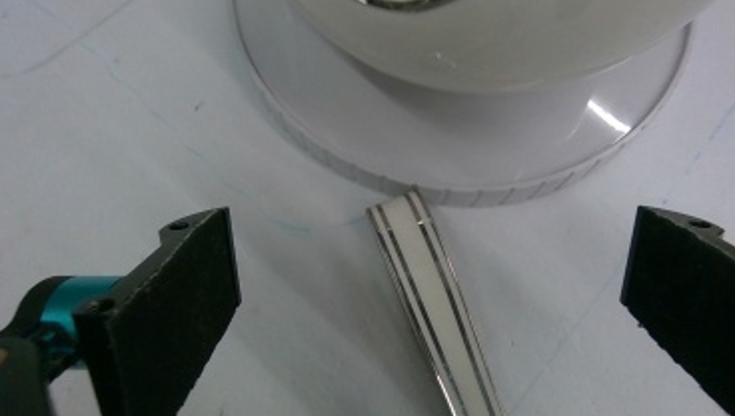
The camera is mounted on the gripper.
3D distance between pixel (566, 277) and the slim white-and-silver bar seen at (434, 311) ... 5cm
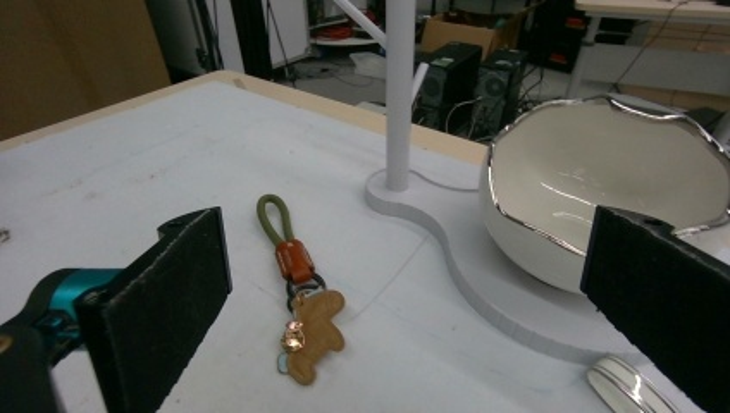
3D distance between pixel (381, 148) and the thin tan figure-shaped charm seen at (312, 334) ... 25cm
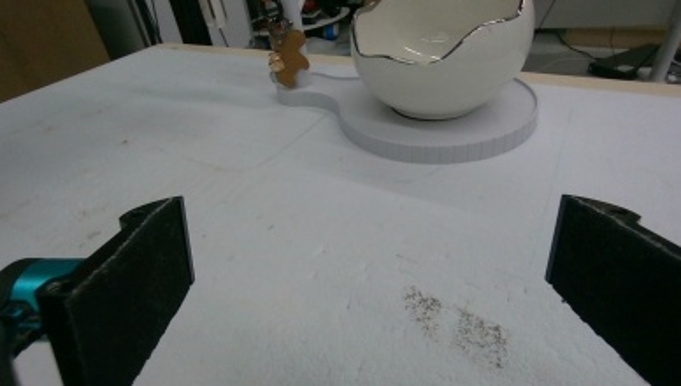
3D distance between pixel (595, 188) and pixel (383, 7) ... 22cm
